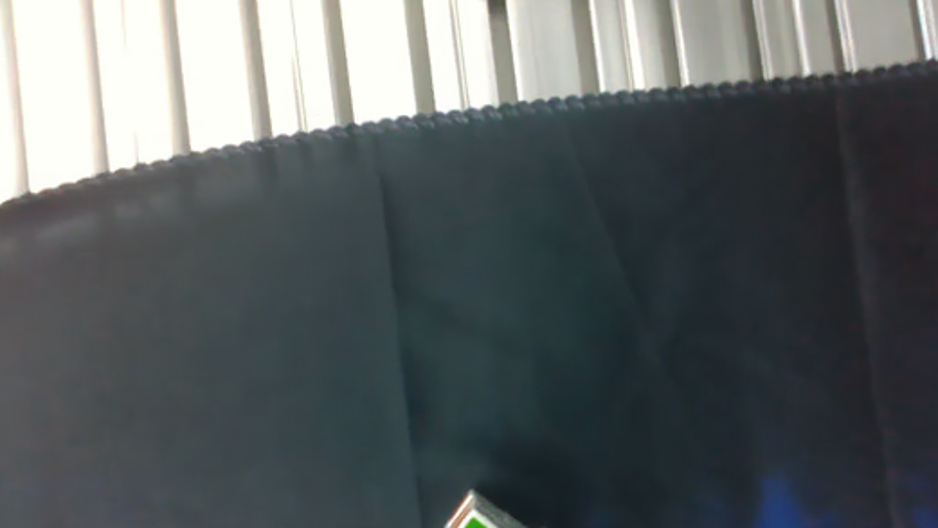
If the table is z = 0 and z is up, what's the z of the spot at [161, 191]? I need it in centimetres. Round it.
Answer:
0
